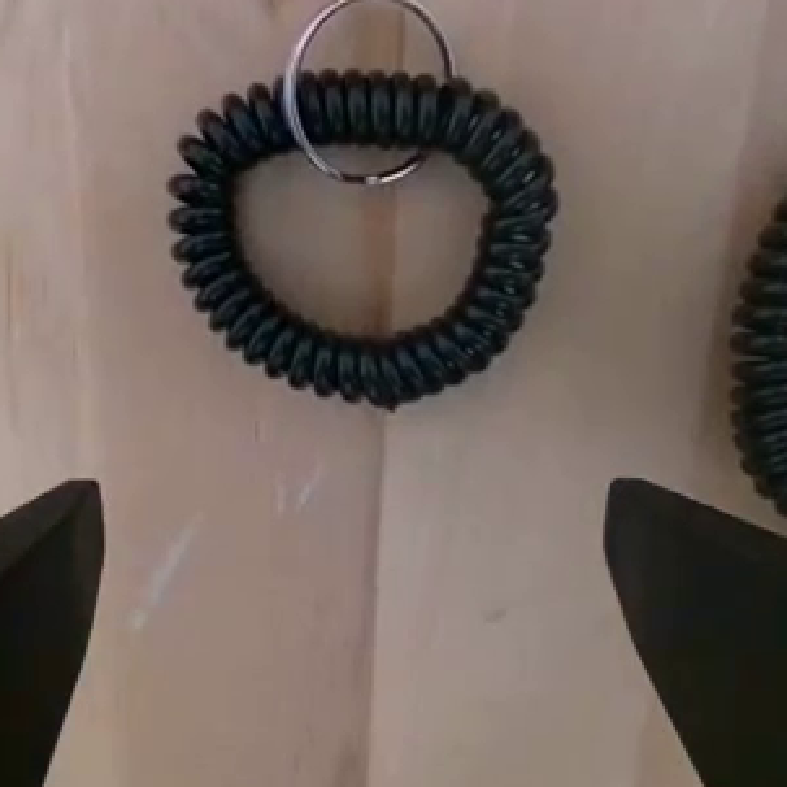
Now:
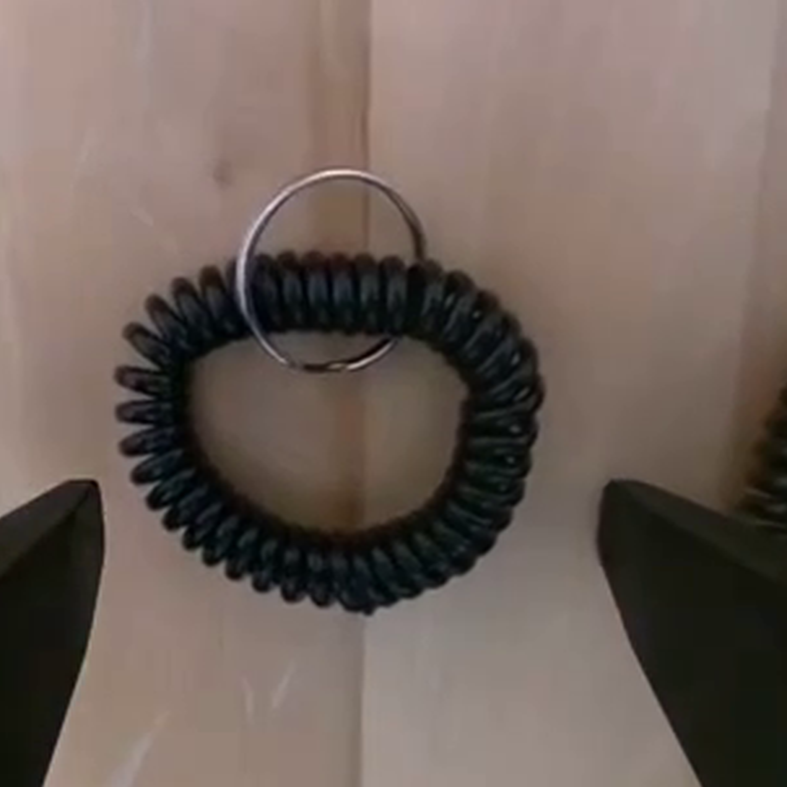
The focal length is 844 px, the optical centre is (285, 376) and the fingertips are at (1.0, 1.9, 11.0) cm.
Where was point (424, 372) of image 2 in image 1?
[450, 183]
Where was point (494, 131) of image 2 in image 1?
out of view
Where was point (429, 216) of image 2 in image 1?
[458, 38]
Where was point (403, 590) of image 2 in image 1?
[425, 387]
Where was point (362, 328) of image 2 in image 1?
[395, 142]
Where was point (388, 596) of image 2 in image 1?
[411, 391]
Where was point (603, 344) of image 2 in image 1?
[613, 158]
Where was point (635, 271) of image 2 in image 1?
[646, 92]
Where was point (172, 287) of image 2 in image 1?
[224, 102]
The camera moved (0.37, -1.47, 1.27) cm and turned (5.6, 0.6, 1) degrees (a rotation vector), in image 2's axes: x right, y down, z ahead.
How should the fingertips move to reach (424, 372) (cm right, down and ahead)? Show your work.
Match in image 1: (450, 183)
Lens distortion: small
Without the rotation = (450, 183) rotated by (-5.6, -0.6, -1) degrees = (435, 266)
Shift in y = 266 − 372 = -106 px
Pixels from centre = 266 − 376 = -110 px
Depth = (focal length × move down − pixels from centre × move ahead) ÷ shift = (844 × (-1.47) − (-110) × 1.27) ÷ (-106) = (-1240.68 − (-139.7)) ÷ (-106) = -1100.98 ÷ (-106) = 10.4 cm
Right of the camera = (x − centre x) × depth ÷ focal length = (424 − 285) × 10.4 ÷ 844 = 1.7 cm
Down from the camera = (y − centre y) × depth ÷ focal length = (372 − 376) × 10.4 ÷ 844 = 0.0 cm
From the fingertips = (right, down, depth) − fingertips = (1.7, 0.0, 10.4) − (1.0, 1.9, 11.0) = (0.7, -1.9, -0.6) cm
Would closing now pinch that exact spot? no
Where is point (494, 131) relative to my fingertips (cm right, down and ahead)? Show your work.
Match in image 1: out of view, so can't triangulate
Depth ≈ 9.9 cm
Right of the camera = (x − centre x) × depth ÷ focal length = (494 − 285) × 9.9 ÷ 844 = 2.5 cm
Down from the camera = (y − centre y) × depth ÷ focal length = (131 − 376) × 9.9 ÷ 844 = -2.9 cm
From the fingertips = (right, down, depth) − fingertips = (2.5, -2.9, 9.9) − (1.0, 1.9, 11.0) = (1.5, -4.8, -1.1) cm
Would closing now pinch that exact spot? no
